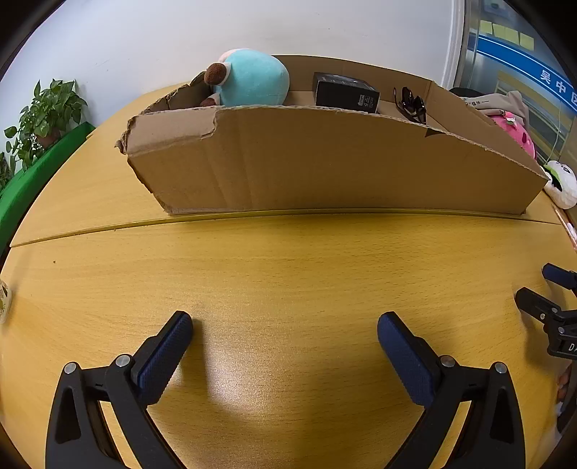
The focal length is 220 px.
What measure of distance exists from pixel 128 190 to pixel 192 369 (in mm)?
200

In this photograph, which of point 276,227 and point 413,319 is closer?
point 413,319

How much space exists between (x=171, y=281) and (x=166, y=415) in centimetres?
8.7

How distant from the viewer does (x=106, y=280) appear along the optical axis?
0.430 feet

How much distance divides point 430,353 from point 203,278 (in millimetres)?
131

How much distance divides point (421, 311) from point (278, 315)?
9.2cm

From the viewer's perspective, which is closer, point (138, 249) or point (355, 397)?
point (355, 397)

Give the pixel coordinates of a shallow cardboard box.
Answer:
(325, 162)

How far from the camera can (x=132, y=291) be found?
0.127 meters

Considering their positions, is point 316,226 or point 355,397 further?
point 316,226

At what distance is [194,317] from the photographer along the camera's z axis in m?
0.119

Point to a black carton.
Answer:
[346, 94]

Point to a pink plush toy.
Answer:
[516, 134]

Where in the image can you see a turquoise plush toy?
(252, 78)

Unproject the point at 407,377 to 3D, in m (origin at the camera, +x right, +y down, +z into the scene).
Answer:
(0.051, 0.053, 0.070)

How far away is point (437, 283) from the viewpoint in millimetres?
130

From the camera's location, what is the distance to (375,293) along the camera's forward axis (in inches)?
5.05

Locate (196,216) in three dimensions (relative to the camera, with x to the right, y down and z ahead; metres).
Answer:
(-0.069, -0.026, 0.162)

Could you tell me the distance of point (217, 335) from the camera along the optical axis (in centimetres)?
11.3

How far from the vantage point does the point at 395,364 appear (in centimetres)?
8.4

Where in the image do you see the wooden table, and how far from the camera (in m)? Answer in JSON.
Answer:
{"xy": [289, 271], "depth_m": 0.138}

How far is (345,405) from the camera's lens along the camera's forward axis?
9.1cm

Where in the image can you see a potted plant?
(43, 115)
